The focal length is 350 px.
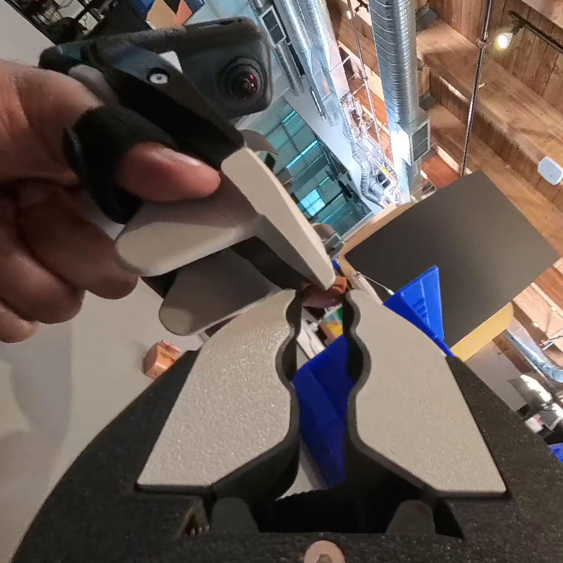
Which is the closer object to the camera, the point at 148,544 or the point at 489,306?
the point at 148,544

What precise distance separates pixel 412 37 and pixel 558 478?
13.904 feet

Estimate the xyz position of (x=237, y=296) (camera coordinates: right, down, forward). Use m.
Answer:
(-0.018, 0.008, 0.162)

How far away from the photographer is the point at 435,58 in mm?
3864

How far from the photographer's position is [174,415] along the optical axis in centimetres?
7.7

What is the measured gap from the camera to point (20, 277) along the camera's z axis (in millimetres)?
142

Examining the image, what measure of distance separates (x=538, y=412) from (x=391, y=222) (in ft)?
4.441

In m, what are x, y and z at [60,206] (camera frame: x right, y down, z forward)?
(-0.082, -0.026, 0.150)

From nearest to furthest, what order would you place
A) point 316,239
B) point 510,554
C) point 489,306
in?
point 510,554 → point 316,239 → point 489,306

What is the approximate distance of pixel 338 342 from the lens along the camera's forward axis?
1.218 feet

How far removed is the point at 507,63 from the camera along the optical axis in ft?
11.299

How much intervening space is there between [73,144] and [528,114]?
4306mm

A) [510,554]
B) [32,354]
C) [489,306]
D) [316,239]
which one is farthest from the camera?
[489,306]

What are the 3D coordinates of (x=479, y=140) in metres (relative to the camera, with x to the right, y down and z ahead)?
(2.694, -1.852, 4.677)

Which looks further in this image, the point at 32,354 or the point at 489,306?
the point at 489,306

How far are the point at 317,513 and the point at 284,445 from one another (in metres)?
0.183

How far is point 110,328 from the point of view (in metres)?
0.258

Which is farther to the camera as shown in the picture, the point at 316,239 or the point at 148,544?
the point at 316,239

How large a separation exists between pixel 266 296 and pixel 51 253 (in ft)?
0.267

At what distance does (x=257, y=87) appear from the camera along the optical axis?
22.0cm

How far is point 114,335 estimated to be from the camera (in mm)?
257

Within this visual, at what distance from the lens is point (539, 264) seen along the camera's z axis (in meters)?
0.729

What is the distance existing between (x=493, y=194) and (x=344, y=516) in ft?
2.760
